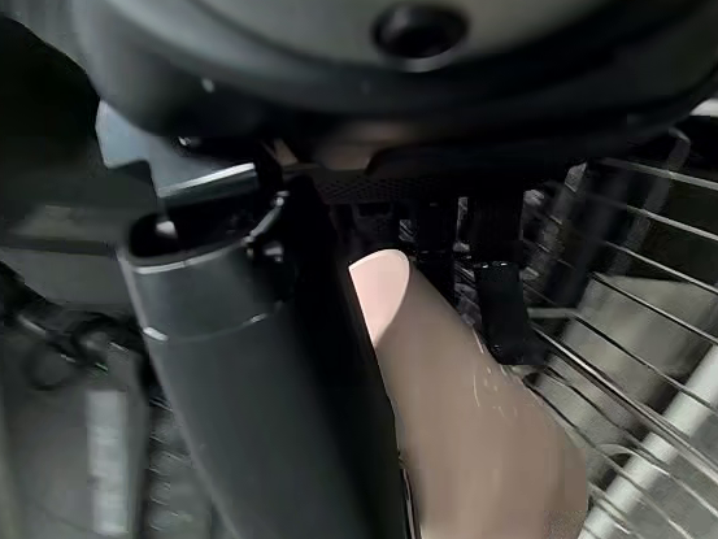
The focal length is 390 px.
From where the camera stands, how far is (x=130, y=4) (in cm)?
4.4

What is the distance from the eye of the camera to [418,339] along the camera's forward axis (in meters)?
0.104

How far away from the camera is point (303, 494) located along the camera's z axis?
6.7cm

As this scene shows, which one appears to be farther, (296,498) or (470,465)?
(470,465)

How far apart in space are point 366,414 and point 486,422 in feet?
0.182

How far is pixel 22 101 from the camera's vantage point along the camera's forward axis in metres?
0.157

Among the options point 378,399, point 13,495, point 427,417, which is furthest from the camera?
point 13,495

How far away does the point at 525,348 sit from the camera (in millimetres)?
125

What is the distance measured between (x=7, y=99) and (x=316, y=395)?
17.2 centimetres

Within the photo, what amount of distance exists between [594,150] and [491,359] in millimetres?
75

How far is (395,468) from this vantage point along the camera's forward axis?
79 millimetres

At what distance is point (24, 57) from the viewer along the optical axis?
15.8 centimetres

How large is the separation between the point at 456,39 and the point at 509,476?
0.117m

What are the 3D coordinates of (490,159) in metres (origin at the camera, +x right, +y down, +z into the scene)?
(0.021, -0.017, 0.063)

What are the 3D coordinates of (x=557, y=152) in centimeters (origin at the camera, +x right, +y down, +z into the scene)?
(3.1, -1.8, 6.1)

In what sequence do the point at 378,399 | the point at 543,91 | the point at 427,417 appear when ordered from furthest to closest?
the point at 427,417, the point at 378,399, the point at 543,91

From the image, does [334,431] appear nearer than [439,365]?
Yes

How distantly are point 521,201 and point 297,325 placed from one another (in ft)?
0.307

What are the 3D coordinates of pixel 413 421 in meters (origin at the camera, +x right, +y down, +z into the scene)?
(0.014, 0.039, 0.098)

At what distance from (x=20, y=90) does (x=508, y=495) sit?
0.222m

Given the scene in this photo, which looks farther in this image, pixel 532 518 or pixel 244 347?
pixel 532 518

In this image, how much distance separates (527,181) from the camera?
0.315ft

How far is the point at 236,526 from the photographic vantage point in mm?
70
